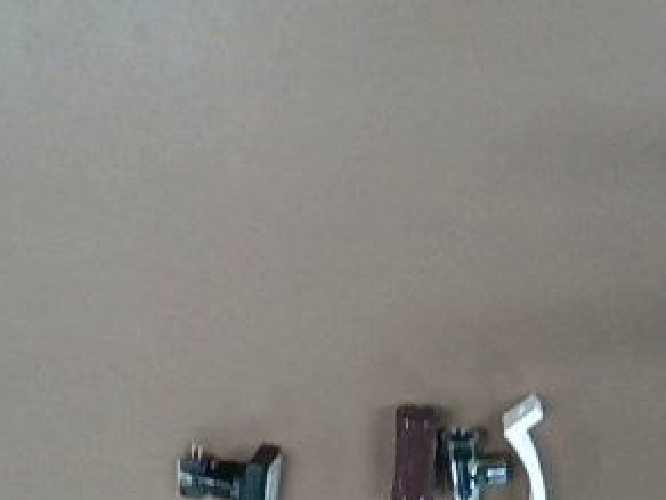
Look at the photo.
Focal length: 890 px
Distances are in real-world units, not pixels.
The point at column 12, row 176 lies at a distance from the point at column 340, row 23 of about 8.4 inches.
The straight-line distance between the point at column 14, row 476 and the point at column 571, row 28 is 17.5 inches.
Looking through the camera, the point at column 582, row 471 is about 21.7 inches away.
